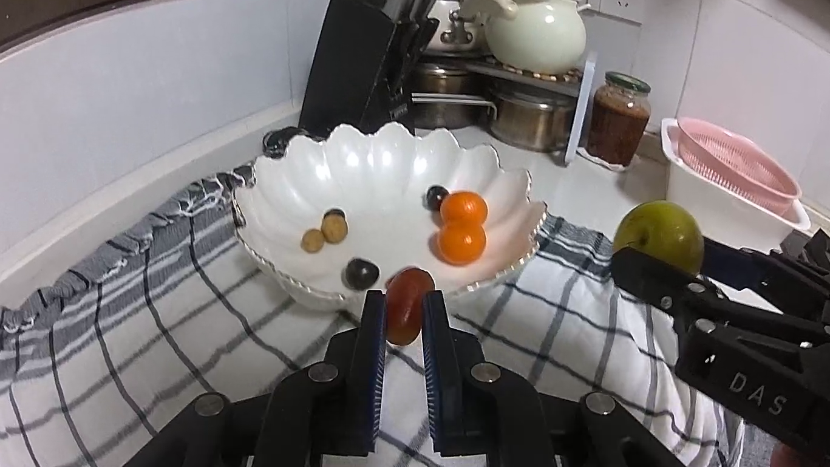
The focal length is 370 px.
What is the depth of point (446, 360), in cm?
8.1
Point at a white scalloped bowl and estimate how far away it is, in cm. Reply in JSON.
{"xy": [378, 178], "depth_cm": 43.9}
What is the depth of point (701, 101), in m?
0.509
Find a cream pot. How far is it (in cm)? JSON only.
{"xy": [534, 25], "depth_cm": 44.7}
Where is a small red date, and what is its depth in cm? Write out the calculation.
Position in the image: (408, 285)
Edge pixels: (391, 343), (416, 268)
Size in pixels = sqrt((416 - 391)^2 + (343 - 268)^2) = 79 px
True size ≈ 3.0 cm
Distance from the camera = focal length * true size / size in pixels = 370 * 3.0 / 79 = 14.1 cm
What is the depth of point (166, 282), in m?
0.305
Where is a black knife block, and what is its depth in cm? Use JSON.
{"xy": [358, 61], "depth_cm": 43.7}
